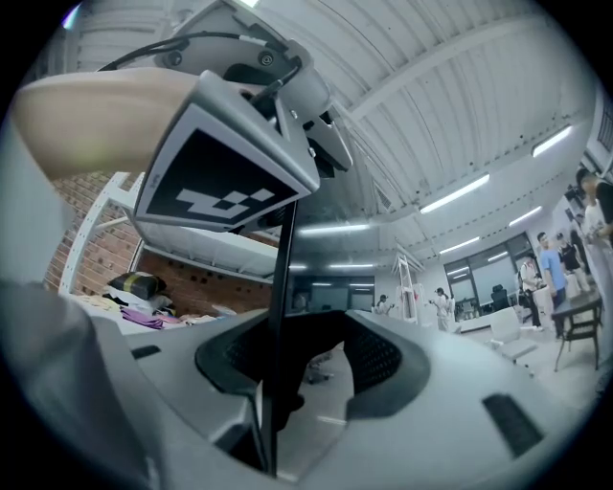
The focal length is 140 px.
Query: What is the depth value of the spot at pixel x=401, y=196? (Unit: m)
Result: Roughly 2.121 metres.
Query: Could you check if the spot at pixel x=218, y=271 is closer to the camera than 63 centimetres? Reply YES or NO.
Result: NO
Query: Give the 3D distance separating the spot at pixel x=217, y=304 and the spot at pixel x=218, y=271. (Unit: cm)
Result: That's roughly 25.0 centimetres.
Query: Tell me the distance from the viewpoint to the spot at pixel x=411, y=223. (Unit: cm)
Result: About 274.7 centimetres from the camera.
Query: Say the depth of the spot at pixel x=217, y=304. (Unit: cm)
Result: Roughly 90.7 centimetres.
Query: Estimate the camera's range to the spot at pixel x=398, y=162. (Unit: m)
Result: About 1.579 metres from the camera.
